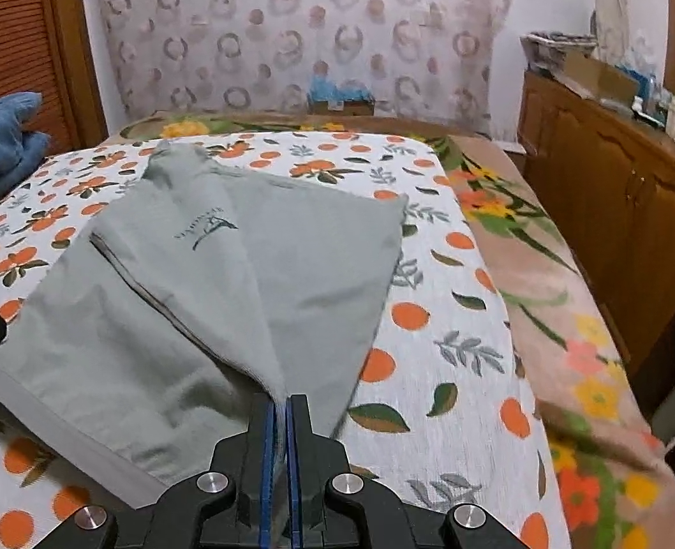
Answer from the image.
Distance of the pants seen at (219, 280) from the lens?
0.193 m

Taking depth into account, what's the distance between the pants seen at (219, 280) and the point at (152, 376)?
0.061 m

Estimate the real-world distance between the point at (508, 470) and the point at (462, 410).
0.038 m

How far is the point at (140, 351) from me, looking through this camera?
0.157 m

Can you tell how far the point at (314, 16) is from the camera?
1.691 m

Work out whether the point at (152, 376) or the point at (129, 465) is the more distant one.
the point at (152, 376)

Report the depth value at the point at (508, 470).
0.151 m

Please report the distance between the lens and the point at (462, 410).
0.176 m

